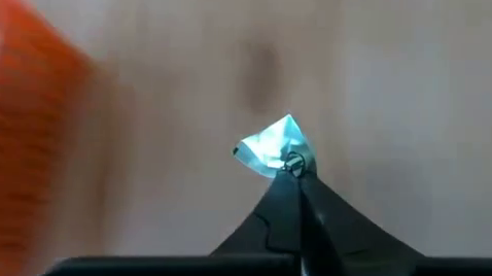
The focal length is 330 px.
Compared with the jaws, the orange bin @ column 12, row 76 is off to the left.
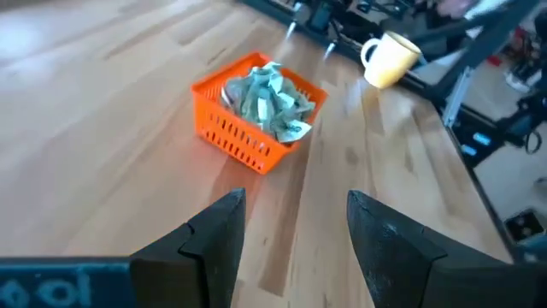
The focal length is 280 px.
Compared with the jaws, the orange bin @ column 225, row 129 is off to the left.
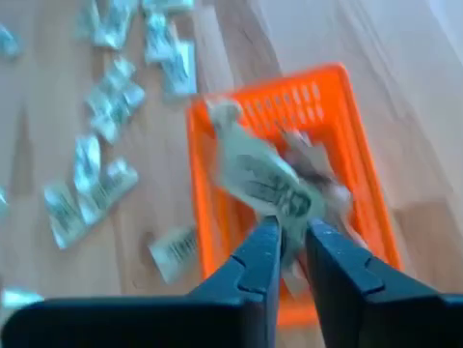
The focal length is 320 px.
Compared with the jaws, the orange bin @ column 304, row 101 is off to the right.
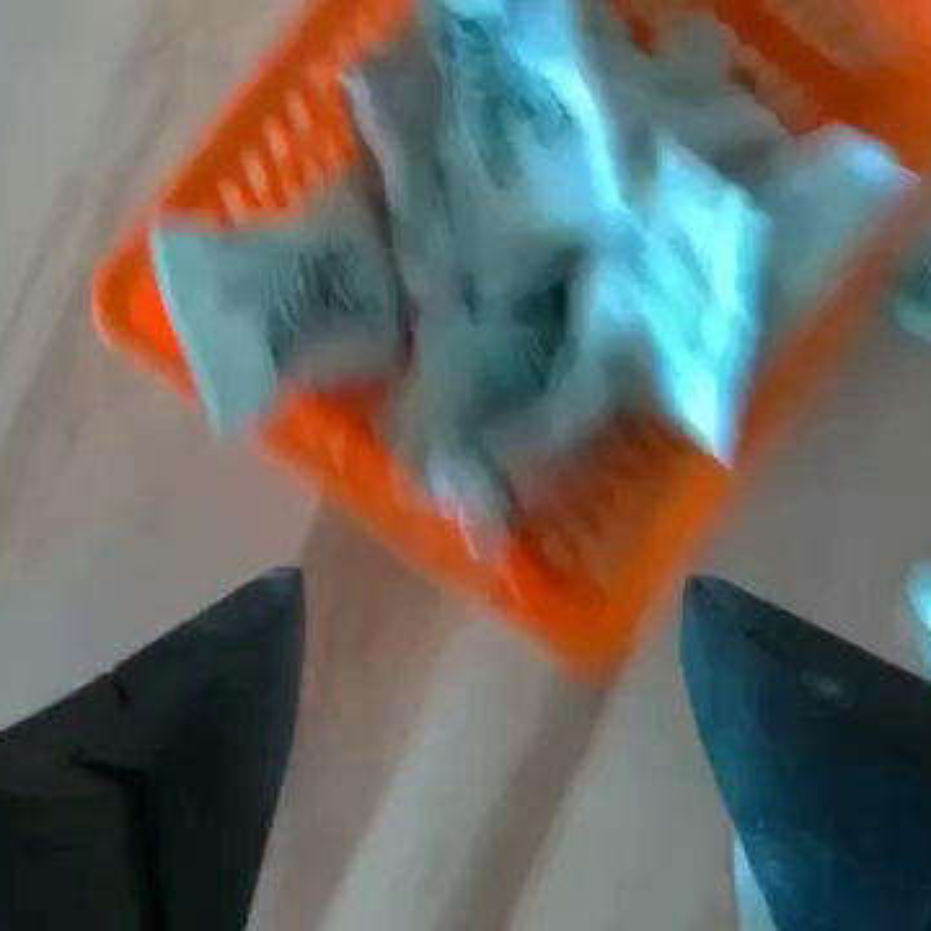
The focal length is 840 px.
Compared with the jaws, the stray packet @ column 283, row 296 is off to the left.
